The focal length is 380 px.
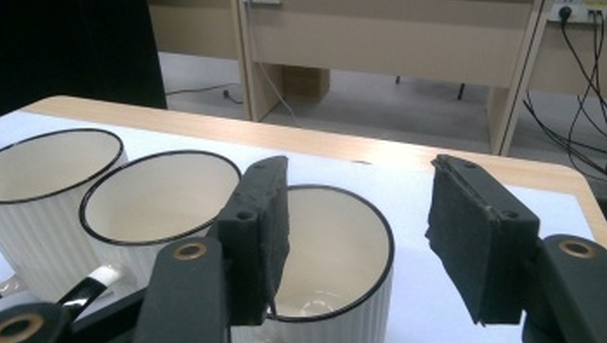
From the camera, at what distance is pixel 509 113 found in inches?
59.11

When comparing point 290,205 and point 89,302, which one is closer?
point 89,302

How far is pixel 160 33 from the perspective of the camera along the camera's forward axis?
188.5cm

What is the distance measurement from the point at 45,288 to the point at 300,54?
155.8 cm

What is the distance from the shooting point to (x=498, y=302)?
0.074 m

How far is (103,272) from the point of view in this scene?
18.8 cm

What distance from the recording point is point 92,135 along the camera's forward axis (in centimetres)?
28.6

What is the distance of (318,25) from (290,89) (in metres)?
0.647

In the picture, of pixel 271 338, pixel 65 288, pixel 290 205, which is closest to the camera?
pixel 271 338

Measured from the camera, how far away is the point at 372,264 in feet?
0.666

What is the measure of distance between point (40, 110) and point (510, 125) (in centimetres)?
158.0

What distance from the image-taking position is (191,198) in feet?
0.855

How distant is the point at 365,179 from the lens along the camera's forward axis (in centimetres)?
38.4

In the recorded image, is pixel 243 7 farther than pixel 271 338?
Yes

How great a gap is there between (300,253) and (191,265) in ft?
0.565

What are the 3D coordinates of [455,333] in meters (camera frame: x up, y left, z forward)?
(-0.105, -0.098, 0.239)

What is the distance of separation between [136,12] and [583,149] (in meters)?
1.965

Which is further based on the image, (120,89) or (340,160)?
(120,89)

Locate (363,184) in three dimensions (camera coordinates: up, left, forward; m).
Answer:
(-0.013, -0.061, 0.377)

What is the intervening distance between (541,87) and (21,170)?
5.340 feet

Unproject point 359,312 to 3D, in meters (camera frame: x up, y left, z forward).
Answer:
(-0.058, -0.023, 0.154)

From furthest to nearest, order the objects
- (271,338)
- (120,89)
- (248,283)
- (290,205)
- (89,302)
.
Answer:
1. (120,89)
2. (290,205)
3. (89,302)
4. (271,338)
5. (248,283)

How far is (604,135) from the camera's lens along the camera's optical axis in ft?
5.686
